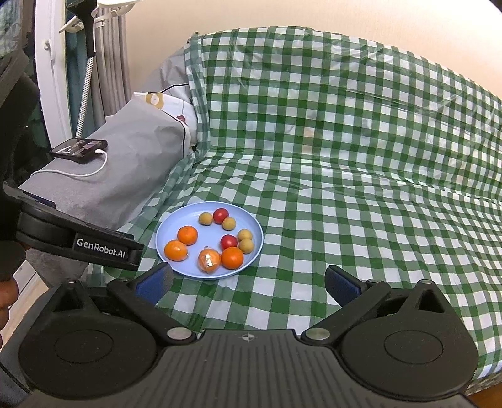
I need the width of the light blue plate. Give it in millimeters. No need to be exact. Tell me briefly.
192 mm wide.
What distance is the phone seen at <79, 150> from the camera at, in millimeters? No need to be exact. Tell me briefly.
Estimated at 357 mm.
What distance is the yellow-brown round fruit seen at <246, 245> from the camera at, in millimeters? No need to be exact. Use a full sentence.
The yellow-brown round fruit seen at <246, 245> sits about 401 mm away.
